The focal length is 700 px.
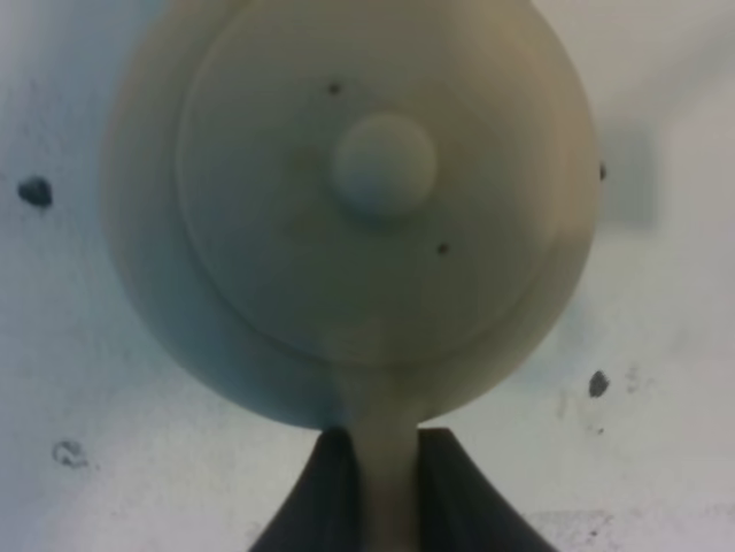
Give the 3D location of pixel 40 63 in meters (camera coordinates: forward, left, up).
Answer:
(0.167, 0.077, 0.050)

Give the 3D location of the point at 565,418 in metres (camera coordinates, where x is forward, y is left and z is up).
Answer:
(0.192, -0.055, -0.040)

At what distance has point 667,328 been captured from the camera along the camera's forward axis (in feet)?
0.629

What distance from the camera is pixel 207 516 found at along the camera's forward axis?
0.186 metres

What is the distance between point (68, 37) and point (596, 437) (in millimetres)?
170

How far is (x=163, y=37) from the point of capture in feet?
0.521

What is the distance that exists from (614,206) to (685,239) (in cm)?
2.2

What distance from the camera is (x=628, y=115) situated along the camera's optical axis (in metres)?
0.183

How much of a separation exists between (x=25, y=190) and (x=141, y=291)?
0.125ft

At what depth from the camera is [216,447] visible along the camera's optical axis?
0.603ft

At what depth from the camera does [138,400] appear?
18.0 centimetres

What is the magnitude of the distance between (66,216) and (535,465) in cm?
13.9

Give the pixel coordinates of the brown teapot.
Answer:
[356, 208]

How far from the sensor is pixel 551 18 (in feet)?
0.584

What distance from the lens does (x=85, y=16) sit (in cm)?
16.7
